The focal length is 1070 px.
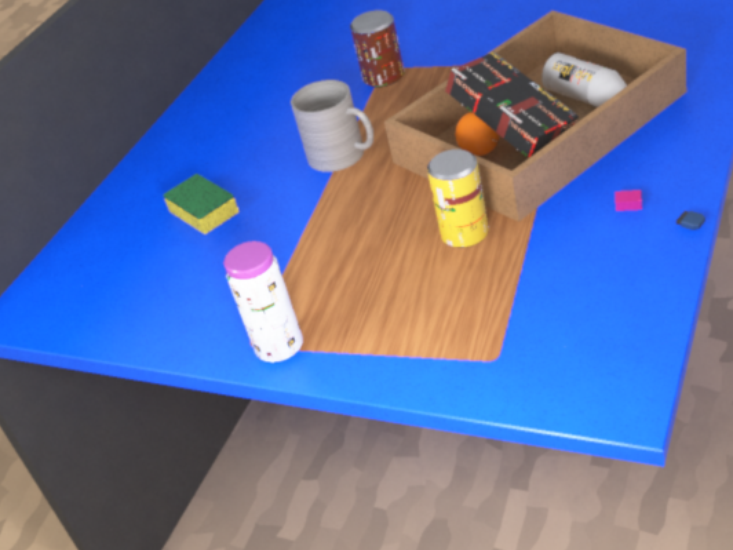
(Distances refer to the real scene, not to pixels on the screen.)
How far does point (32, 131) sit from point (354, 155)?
0.49 metres

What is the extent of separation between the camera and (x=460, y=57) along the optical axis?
1.85 meters

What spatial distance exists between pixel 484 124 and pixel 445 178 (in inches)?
8.56

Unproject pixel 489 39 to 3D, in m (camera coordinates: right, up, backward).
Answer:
(0.217, 0.415, -1.874)

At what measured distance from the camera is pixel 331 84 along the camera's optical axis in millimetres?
1654

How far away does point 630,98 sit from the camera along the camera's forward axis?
5.021 ft

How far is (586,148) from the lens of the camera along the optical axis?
150.6cm

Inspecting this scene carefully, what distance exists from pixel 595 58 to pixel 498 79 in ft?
0.79

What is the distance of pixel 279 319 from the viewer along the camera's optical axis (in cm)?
130.9

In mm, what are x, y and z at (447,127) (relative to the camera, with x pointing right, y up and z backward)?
(126, 231, -1672)

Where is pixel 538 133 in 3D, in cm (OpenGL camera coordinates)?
(24.0, 19.9, -149.2)

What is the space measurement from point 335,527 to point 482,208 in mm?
829

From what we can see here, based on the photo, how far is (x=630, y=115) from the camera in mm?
1547

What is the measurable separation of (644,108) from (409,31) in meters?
0.55

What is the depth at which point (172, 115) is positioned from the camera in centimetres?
189.8

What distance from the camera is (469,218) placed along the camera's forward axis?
1415 mm

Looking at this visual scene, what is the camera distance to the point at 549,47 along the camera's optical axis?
1761 mm
